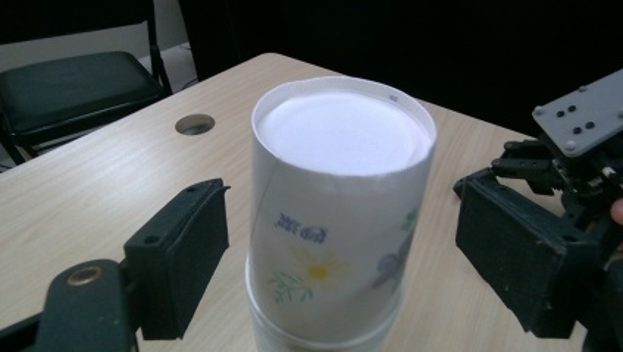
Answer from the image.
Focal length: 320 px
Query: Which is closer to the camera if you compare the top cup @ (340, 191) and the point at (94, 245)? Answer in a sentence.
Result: That's the top cup @ (340, 191).
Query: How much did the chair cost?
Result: Can't tell from the photo.
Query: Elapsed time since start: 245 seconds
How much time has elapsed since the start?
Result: 245 seconds
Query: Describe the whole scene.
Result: Upside-down white paper cups with a printed floral design are stacked on a light wood-grain table, between the black jaws of a gripper. A dark chair stands beyond the table on the left, and part of another mechanical device is on the right. The background is mostly black.
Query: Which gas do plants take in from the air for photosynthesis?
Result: Carbon dioxide
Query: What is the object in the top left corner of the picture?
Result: It is a chair with a dark seat.
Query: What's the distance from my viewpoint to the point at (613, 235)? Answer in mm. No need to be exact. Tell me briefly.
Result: Somewhere near 222 mm.
